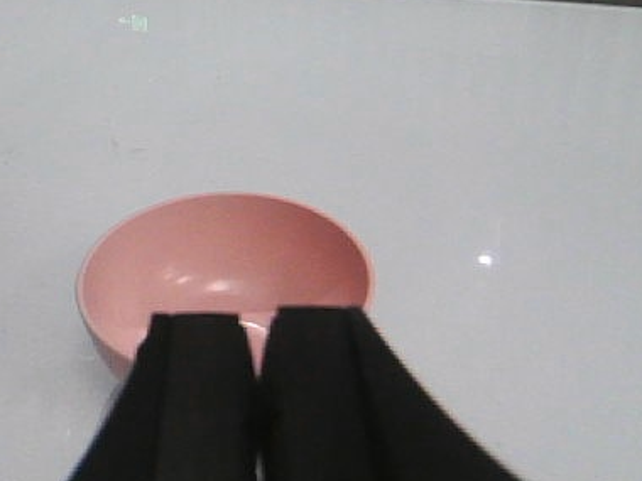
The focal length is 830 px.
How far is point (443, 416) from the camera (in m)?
0.089
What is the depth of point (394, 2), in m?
0.862
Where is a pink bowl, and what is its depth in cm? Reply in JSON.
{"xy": [237, 254], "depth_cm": 43.4}
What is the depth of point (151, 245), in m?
0.419
